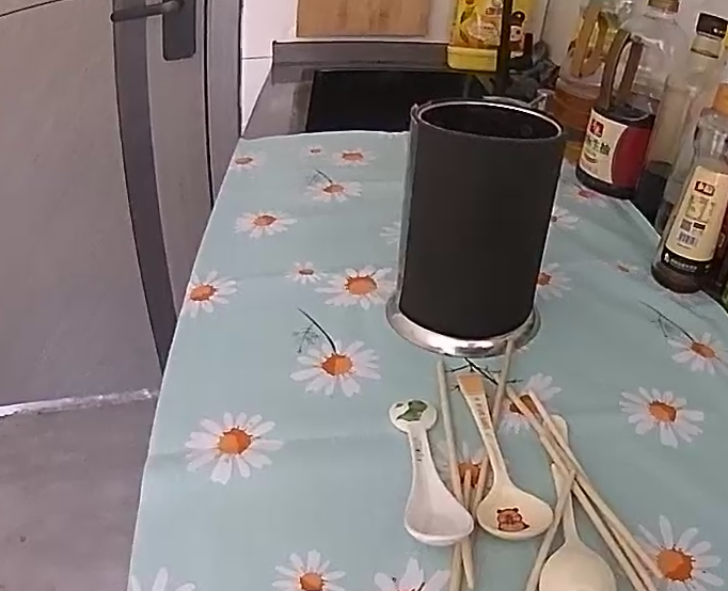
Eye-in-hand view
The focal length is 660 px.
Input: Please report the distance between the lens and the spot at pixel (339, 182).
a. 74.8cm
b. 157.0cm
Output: a
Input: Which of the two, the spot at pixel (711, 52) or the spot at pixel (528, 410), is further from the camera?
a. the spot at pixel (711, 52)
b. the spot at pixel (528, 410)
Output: a
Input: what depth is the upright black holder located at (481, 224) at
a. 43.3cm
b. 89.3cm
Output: a
